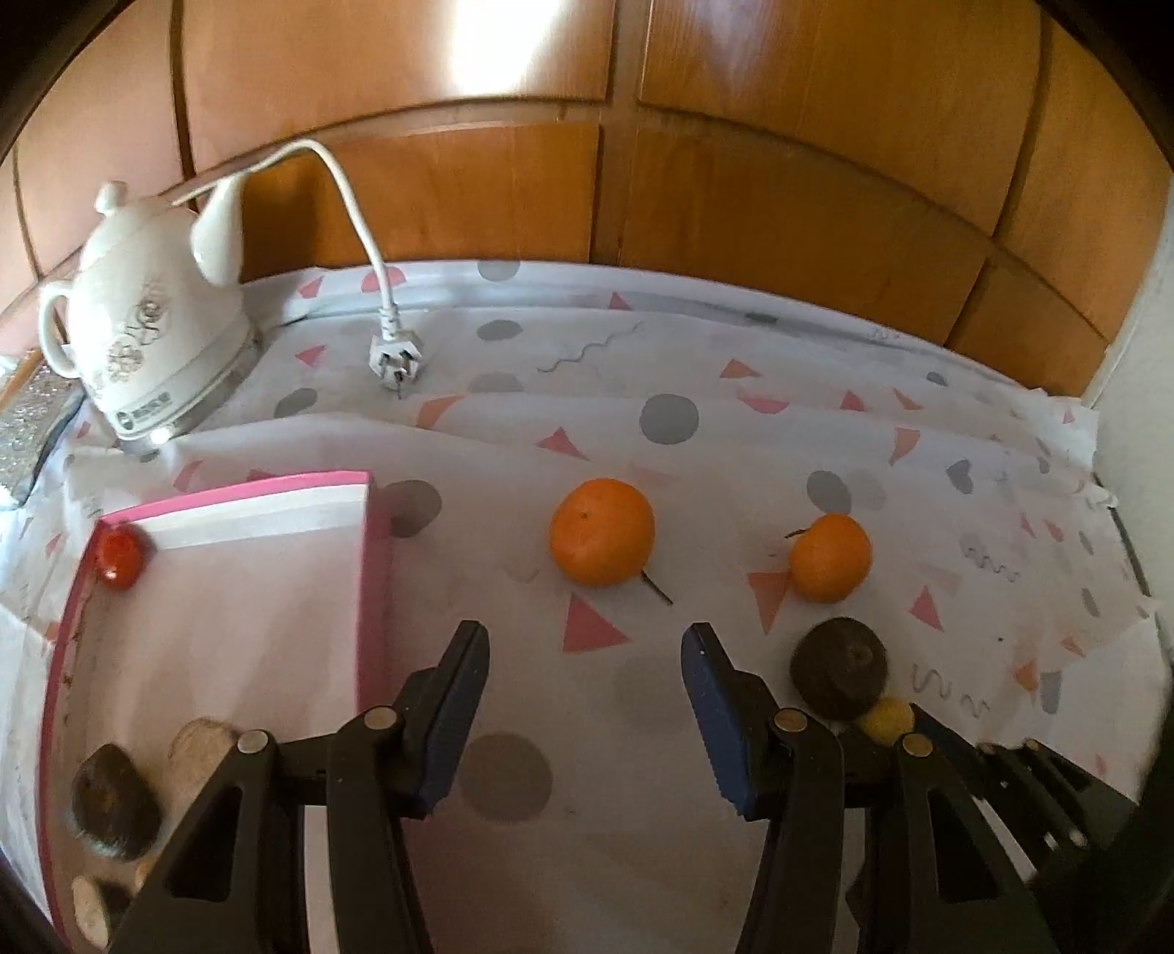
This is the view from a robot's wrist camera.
If the large round orange at (605, 528) tows the dark round fruit at (841, 660) behind it, which way is the pair heading in the image, left or right?
Left
Would a rightward swipe starting at the large round orange at (605, 528), as seen by the camera, head toward the dark round fruit at (841, 660)?
Yes
